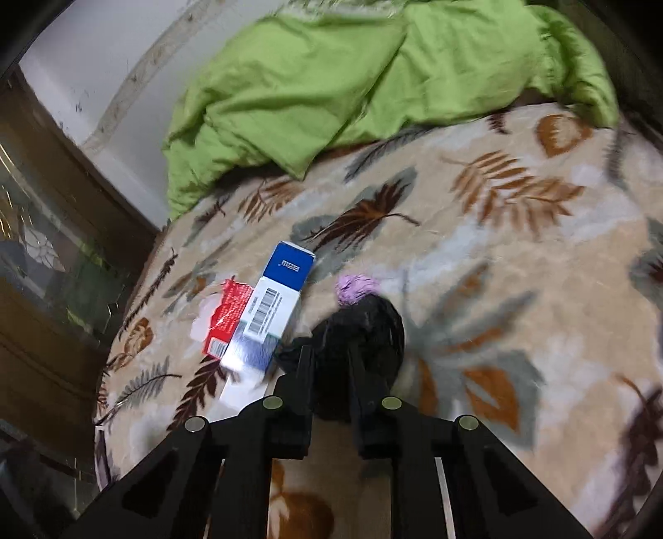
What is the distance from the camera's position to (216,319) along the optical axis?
245mm

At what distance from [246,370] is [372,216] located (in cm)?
18.9

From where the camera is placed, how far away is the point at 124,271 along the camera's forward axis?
0.767 metres

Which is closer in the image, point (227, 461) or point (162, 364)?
point (227, 461)

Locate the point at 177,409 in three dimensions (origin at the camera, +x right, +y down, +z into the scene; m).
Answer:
(-0.166, 0.137, 0.224)

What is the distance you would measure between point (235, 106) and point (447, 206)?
36.6 cm

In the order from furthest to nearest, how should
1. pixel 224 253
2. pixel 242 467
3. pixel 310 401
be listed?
1. pixel 224 253
2. pixel 310 401
3. pixel 242 467

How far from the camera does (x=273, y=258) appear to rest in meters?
0.203

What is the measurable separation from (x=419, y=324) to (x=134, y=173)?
3.882 feet

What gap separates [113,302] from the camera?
0.706m

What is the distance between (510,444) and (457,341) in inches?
3.11

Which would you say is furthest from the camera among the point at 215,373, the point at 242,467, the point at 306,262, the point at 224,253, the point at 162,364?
the point at 224,253

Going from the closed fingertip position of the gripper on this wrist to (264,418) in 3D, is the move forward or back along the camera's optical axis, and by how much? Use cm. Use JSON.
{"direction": "back", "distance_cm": 5.8}

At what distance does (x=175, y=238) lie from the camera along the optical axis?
0.530m

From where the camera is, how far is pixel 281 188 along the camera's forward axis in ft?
1.274

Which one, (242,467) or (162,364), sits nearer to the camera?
(242,467)

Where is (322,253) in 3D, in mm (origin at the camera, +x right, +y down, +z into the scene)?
(-5, -33, 255)

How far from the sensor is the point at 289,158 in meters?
0.355

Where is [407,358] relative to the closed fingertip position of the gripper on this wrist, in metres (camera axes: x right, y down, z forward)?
(0.053, 0.012, 0.032)

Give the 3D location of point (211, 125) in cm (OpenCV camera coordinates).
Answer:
(-21.3, -29.6, 36.3)

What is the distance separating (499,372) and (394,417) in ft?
0.328

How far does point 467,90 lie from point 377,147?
0.184m

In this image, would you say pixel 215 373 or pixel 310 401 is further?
pixel 215 373

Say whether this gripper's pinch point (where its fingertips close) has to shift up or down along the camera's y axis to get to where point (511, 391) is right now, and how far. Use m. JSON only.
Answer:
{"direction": "down", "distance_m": 0.026}

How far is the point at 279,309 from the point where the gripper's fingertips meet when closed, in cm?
7.3

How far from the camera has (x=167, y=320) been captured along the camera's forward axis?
337mm

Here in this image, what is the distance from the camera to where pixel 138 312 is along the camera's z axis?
433mm
